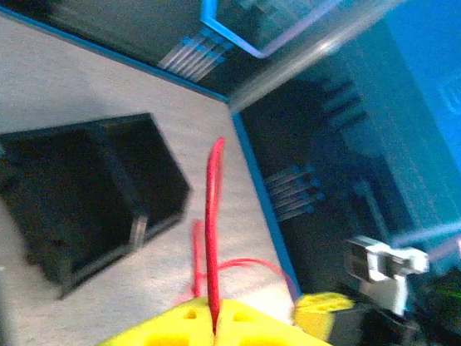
- For the bin, is its width over 100 mm? Yes or no?
- yes
